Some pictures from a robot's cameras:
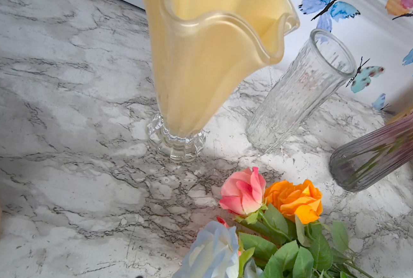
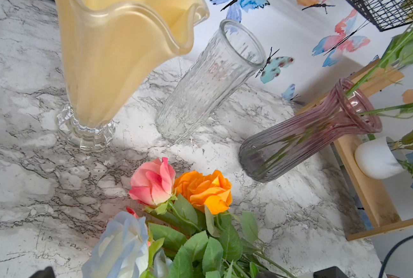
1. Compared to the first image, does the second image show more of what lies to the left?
No.
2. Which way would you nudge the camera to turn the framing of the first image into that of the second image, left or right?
Right.
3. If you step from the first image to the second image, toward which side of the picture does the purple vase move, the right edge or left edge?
Left edge.
